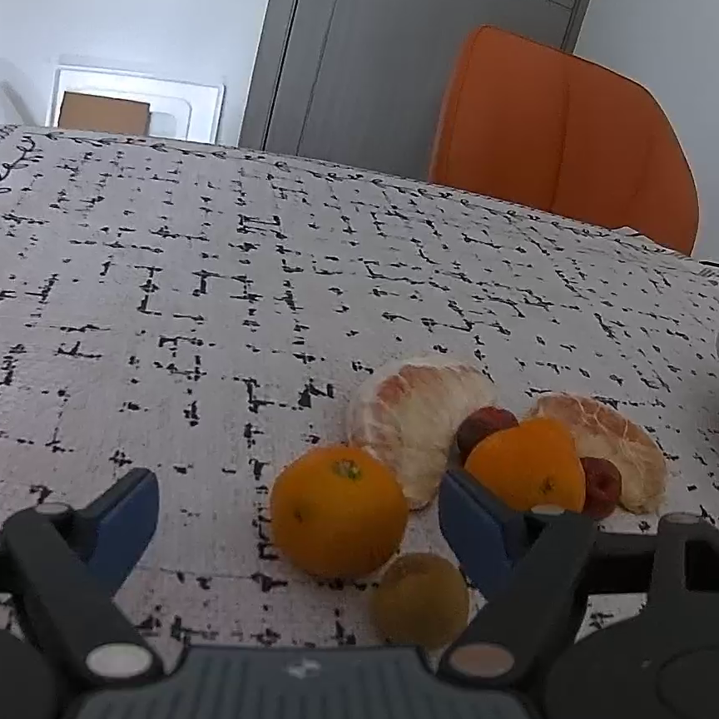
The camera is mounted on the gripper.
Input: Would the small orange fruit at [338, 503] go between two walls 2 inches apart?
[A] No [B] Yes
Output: B
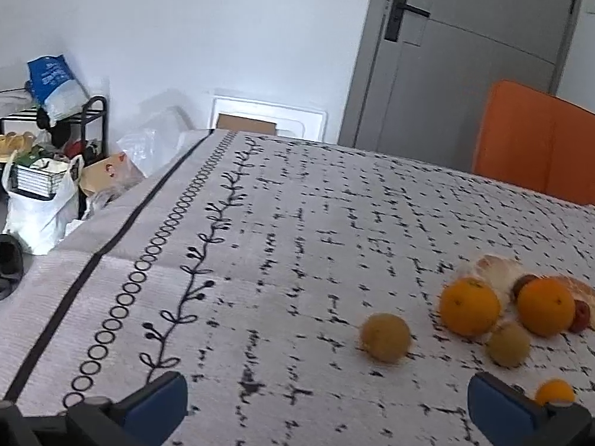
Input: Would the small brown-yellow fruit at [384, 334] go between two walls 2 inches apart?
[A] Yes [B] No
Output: A
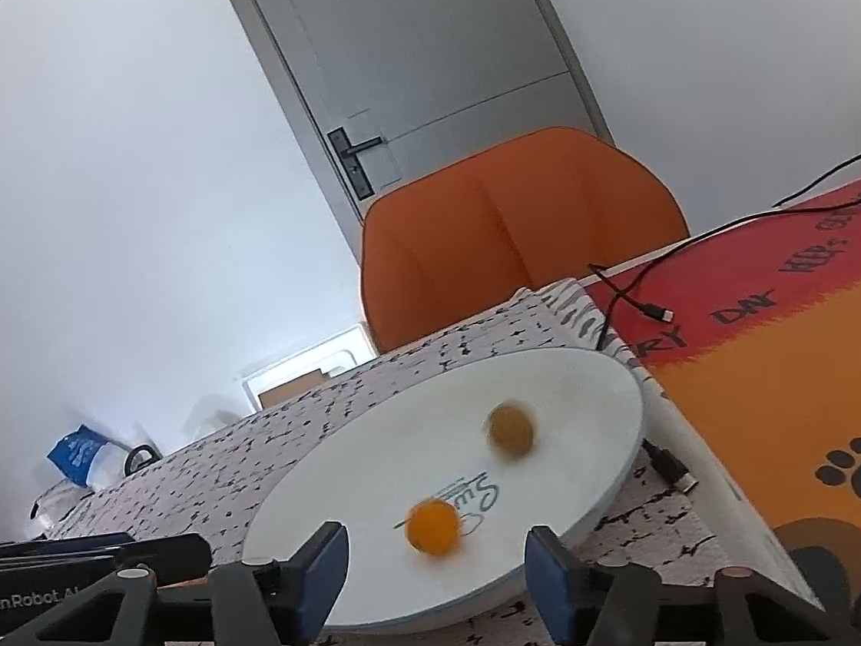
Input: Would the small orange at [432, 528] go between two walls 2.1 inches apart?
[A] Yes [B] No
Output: A
